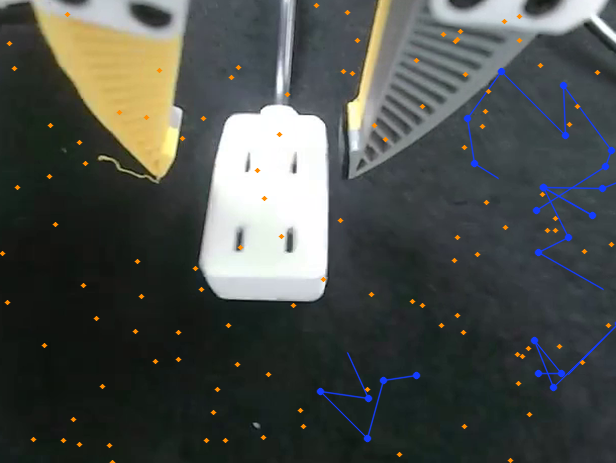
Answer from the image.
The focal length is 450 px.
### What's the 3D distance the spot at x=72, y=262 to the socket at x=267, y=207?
0.067 metres

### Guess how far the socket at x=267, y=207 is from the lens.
0.113 metres

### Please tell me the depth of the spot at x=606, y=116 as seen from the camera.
0.180 metres

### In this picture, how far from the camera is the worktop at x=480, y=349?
0.141 metres

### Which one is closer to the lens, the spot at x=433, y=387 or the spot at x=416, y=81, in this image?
The spot at x=416, y=81

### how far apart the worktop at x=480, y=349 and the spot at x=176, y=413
0.091 metres

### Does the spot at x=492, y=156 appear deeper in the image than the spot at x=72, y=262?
Yes

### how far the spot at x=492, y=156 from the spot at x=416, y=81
0.086 metres

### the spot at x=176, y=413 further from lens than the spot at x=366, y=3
No

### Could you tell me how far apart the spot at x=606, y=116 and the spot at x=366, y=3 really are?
0.106 metres

